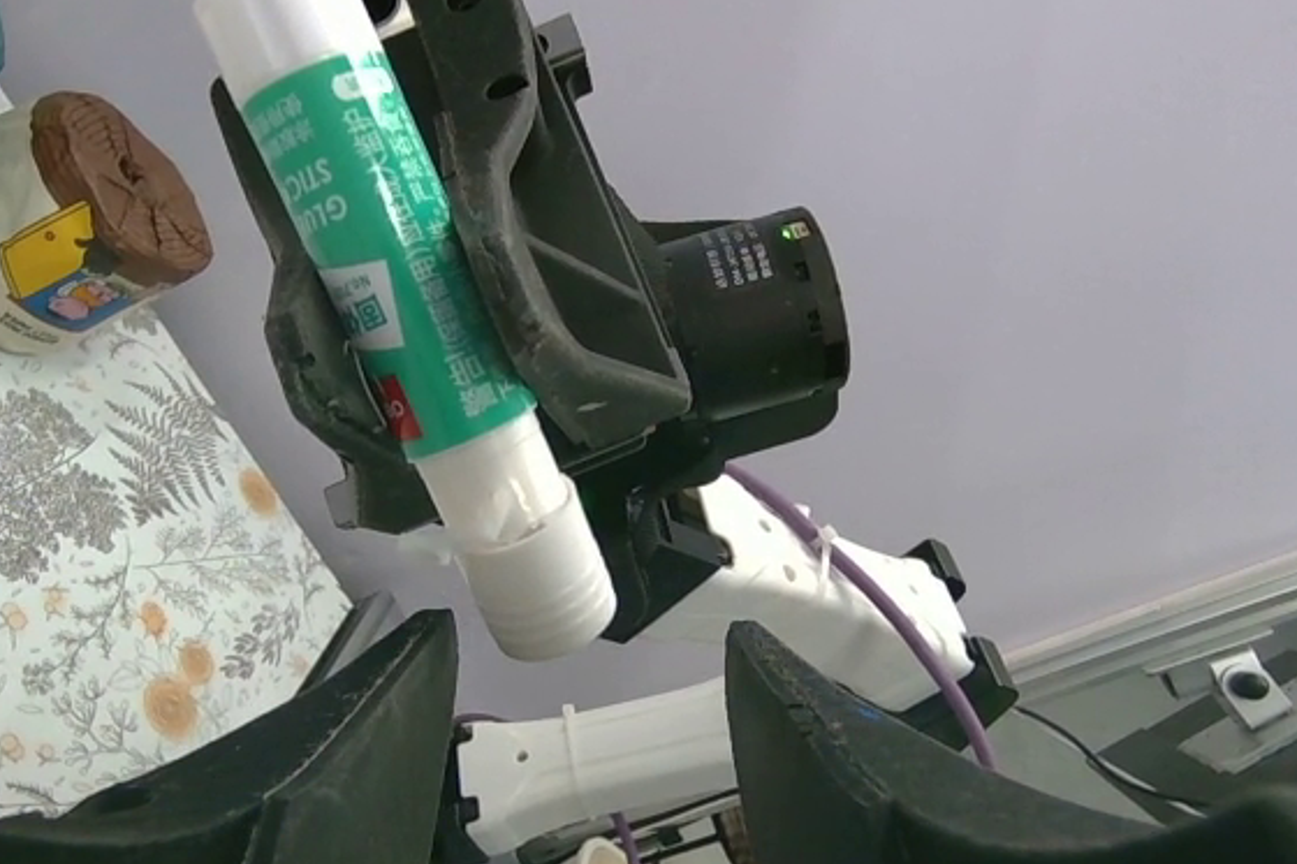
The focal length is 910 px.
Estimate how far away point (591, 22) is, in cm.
60.5
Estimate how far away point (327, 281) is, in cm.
11.3
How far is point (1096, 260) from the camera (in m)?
0.647
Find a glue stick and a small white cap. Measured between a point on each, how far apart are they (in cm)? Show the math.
Glue stick: pixel (286, 26), depth ≈ 10.3 cm
Small white cap: pixel (545, 589), depth ≈ 12.3 cm
Offset in the image plane ≈ 7.2 cm
Depth offset = 12.3 − 10.3 = 2.0 cm
Distance = √(offset in the image plane² + depth offset²) = √(7.2² + 2.0²) = 7.5 cm
